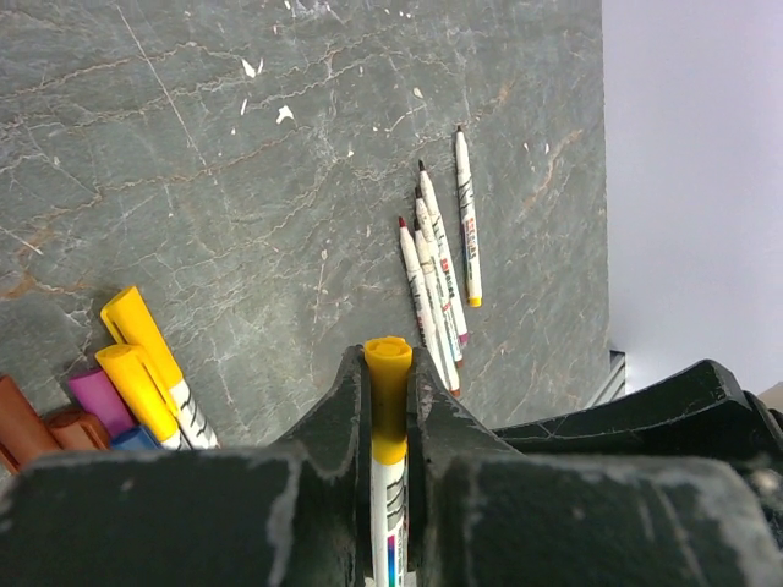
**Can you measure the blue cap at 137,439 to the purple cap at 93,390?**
Around 2.3 centimeters

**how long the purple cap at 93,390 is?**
Around 2.5 centimeters

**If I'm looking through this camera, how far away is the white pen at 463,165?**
Around 34.4 centimeters

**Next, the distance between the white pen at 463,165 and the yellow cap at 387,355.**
Around 25.1 centimeters

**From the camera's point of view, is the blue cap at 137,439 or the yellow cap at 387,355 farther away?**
The blue cap

